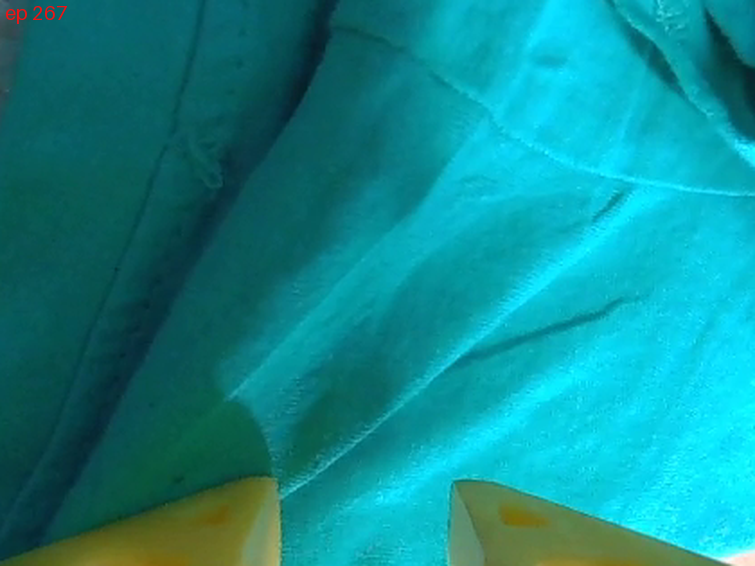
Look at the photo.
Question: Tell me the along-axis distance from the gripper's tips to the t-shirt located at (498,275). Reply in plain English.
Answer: The gripper's remaining advance to be level with the t-shirt located at (498,275) is 0.7 inches.

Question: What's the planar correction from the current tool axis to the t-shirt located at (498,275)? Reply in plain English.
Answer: The horizontal and vertical correction to target the t-shirt located at (498,275) is 0.7 inches right and 1.0 inches up.

